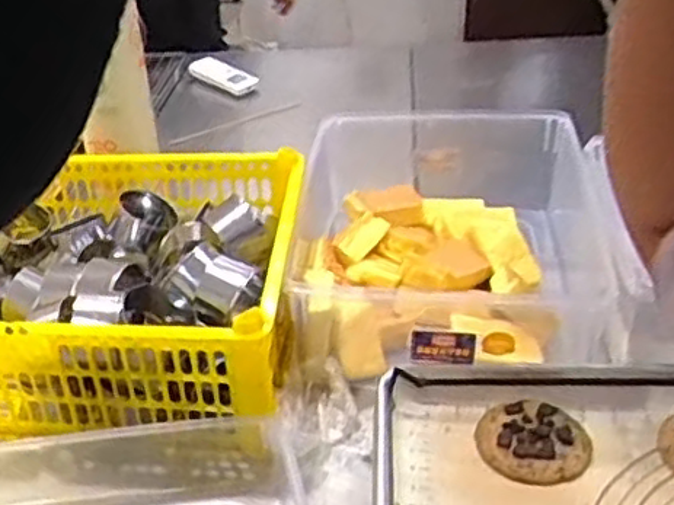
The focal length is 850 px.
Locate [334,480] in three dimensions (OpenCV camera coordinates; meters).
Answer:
(-0.003, 0.197, 0.741)

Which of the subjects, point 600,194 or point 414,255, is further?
point 600,194

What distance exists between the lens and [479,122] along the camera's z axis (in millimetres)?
1090

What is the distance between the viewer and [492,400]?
0.788 m

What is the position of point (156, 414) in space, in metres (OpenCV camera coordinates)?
(-0.161, 0.144, 0.744)

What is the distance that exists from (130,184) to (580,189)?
54.1 cm

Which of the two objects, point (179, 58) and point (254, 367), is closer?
point (254, 367)

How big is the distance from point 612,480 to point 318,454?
0.234m

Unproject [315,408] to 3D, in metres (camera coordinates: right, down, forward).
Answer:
(-0.021, 0.142, 0.783)

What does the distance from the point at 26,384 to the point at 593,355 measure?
19.93 inches

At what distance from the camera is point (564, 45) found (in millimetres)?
1689

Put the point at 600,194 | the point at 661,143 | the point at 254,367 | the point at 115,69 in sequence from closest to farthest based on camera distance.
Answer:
1. the point at 661,143
2. the point at 254,367
3. the point at 115,69
4. the point at 600,194

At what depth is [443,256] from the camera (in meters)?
0.935

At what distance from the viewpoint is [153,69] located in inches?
58.11

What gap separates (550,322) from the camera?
831mm

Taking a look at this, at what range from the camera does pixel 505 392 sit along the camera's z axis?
2.585 feet

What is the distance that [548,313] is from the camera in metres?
0.825

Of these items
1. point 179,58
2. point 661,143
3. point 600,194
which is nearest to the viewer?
point 661,143

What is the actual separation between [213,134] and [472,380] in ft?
2.552

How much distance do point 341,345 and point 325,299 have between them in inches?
2.51

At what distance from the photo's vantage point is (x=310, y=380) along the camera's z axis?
0.808 metres

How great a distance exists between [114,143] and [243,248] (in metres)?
0.297

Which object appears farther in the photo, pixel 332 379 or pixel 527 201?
pixel 527 201
